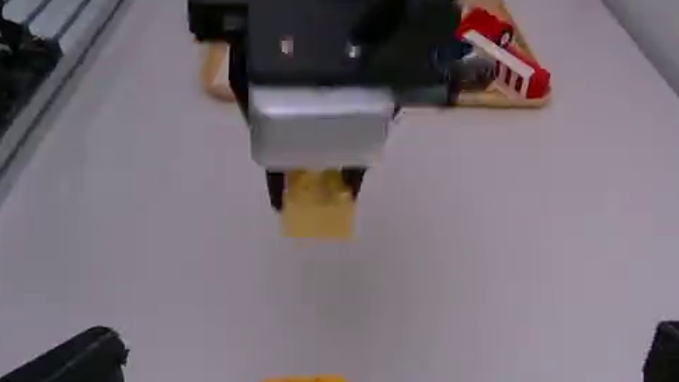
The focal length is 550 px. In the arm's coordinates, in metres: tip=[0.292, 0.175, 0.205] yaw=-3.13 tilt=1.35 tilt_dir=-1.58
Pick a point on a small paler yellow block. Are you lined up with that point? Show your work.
Small paler yellow block: at (319, 202)
Going straight down, the gripper lands: below the picture
Gap right in the picture ≈ -0.022 m
Gap up in the picture ≈ 0.130 m
Picture right, in the arm's axes = (cos(yaw), sin(yaw)) = (cos(-3.13), sin(-3.13)) = (-1.000, -0.012)
Picture up, in the arm's axes = (-sin(yaw), cos(yaw)) = (0.012, -1.000)
Move = gap right · picture right + gap up · picture up = -0.022 · (-1.000, -0.012) + 0.130 · (0.012, -1.000) = (0.024, -0.130) m
Target = tip + move = (0.292, 0.175) + (0.024, -0.130) = (0.316, 0.045) m
Distance to move = √(0.024² + (-0.130)²) = 0.132 m
Lined up (within 0.02 m)? 0.132 ≥ 0.02, so no
